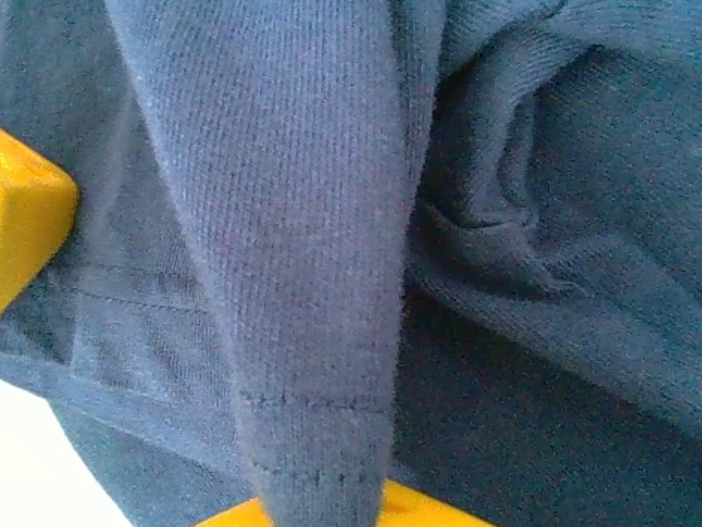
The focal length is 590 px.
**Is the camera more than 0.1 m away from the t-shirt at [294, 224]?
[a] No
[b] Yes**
a

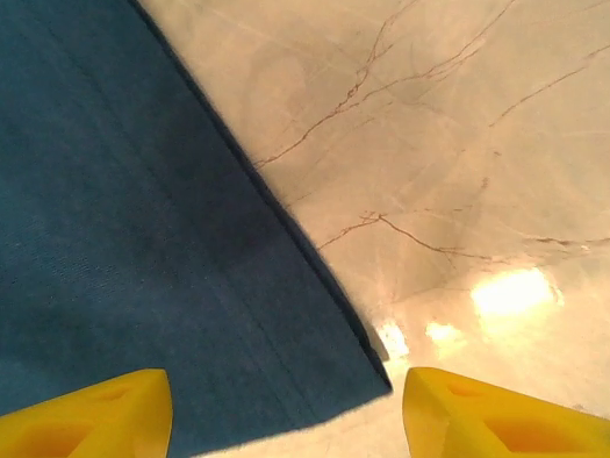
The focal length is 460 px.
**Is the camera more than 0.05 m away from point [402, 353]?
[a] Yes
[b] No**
a

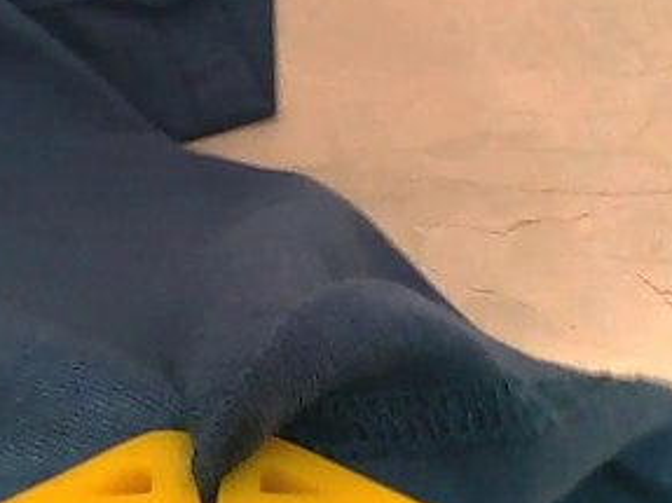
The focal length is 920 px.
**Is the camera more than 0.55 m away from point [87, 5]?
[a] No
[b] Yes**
a

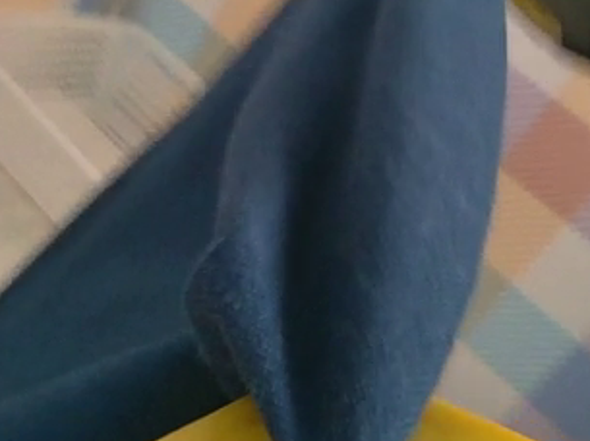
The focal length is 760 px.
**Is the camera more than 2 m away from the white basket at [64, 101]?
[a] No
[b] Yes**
a

